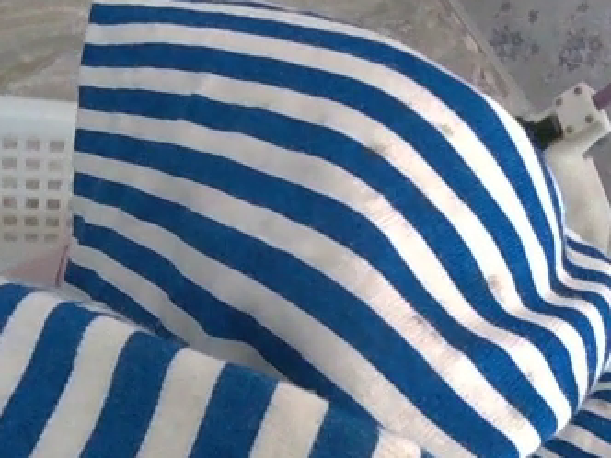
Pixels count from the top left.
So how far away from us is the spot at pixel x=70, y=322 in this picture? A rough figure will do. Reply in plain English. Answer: I'd estimate 72 mm.
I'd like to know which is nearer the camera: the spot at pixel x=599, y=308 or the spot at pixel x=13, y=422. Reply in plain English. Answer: The spot at pixel x=13, y=422 is in front.
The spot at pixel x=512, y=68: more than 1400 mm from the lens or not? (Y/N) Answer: N
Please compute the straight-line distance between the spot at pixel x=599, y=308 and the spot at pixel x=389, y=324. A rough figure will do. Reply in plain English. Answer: That's roughly 39 mm.
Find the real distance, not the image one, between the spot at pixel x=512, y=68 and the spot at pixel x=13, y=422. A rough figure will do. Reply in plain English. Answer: Looks like 770 mm.
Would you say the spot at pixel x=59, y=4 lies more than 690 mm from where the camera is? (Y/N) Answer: N
